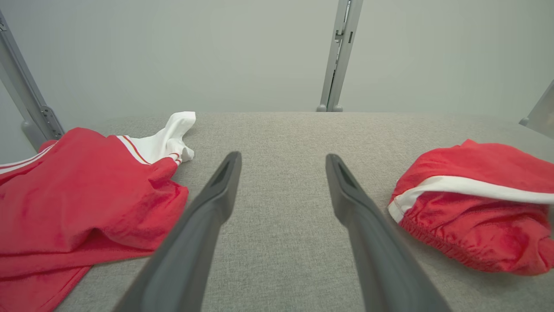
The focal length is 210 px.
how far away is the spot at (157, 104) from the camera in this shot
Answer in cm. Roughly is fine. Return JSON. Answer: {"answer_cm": 74}
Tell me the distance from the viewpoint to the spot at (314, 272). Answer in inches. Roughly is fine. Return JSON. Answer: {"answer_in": 7}
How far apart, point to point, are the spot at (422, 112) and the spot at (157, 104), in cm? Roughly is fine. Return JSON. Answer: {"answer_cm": 106}
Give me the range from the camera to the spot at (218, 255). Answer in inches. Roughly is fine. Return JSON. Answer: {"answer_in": 7}
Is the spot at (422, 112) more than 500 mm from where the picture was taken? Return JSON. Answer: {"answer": true}
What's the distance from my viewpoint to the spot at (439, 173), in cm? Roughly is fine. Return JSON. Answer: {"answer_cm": 19}
